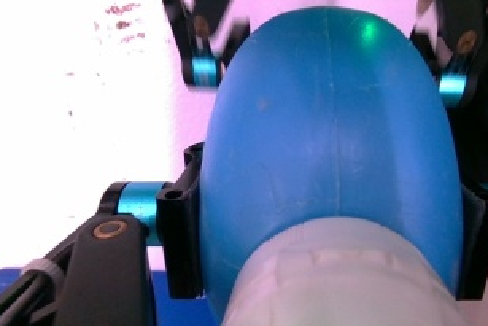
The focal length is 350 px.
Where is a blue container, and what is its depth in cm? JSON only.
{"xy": [329, 140], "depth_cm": 7.4}
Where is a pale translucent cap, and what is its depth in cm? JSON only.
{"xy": [339, 288], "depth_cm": 5.2}
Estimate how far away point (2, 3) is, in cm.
26.3
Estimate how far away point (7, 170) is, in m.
0.30
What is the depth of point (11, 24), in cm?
26.7
